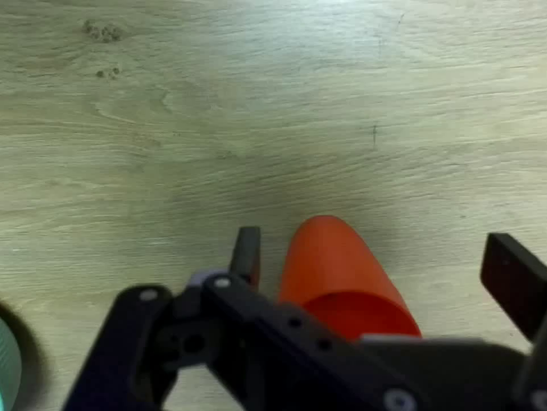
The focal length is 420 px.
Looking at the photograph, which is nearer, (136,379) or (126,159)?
(136,379)

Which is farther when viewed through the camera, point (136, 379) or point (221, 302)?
point (221, 302)

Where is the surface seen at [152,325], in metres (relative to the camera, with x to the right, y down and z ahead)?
(-0.028, 0.028, 0.098)

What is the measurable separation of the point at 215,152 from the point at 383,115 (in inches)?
5.04

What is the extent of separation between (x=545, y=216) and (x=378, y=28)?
0.20m

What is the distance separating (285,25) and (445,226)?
7.77 inches

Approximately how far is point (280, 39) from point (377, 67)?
7.1 centimetres

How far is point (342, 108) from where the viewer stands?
303 mm

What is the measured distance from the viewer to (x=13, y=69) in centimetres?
30.0

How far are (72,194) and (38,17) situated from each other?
12.5 cm

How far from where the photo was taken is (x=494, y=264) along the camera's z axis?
5.93 inches

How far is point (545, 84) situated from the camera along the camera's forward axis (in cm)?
29.4

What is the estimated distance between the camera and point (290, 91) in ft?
0.98

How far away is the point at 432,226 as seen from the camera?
333 mm

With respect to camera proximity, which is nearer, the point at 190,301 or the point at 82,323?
the point at 190,301

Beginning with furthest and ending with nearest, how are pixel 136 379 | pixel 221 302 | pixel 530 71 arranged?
pixel 530 71, pixel 221 302, pixel 136 379

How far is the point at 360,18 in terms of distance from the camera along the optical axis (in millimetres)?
283

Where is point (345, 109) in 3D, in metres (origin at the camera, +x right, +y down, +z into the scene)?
(0.053, -0.070, 0.304)

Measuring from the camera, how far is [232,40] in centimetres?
28.9

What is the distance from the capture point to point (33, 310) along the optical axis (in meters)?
0.37

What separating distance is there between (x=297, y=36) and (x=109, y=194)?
0.18 meters

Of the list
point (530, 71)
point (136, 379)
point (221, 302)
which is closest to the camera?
point (136, 379)

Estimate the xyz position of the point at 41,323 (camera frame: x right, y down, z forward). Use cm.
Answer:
(-20.3, 10.4, 37.3)
